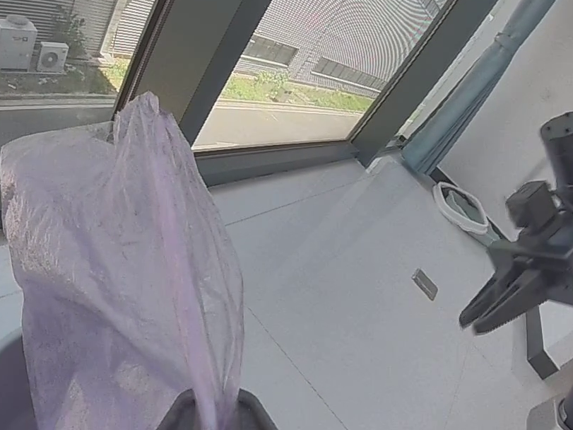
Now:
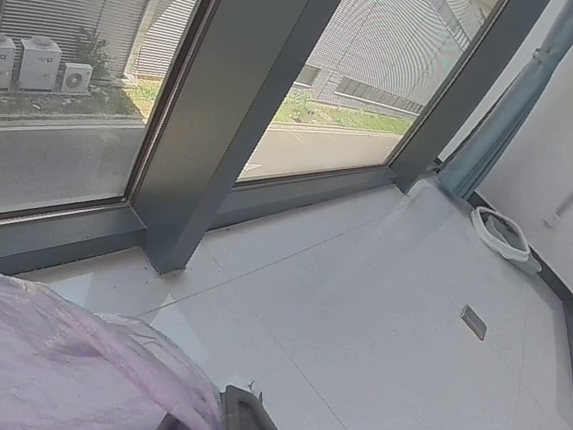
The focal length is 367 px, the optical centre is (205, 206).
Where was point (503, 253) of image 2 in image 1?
[462, 226]
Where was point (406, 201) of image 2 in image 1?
[369, 175]
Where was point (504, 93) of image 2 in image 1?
[467, 74]
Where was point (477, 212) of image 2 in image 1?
[439, 187]
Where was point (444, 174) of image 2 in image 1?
[406, 150]
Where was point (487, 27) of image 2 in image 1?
[447, 10]
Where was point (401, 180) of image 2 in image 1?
[363, 155]
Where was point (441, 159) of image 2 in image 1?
[404, 136]
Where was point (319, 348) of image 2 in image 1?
[273, 296]
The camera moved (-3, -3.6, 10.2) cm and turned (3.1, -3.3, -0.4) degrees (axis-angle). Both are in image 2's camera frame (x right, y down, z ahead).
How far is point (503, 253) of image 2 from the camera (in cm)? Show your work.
Match in image 1: (462, 226)
Lens distortion: too large to triangulate
Estimated depth ~ 177.9 cm
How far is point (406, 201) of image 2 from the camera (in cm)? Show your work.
Match in image 1: (369, 175)
Lens distortion: too large to triangulate
Estimated depth ~ 162.6 cm
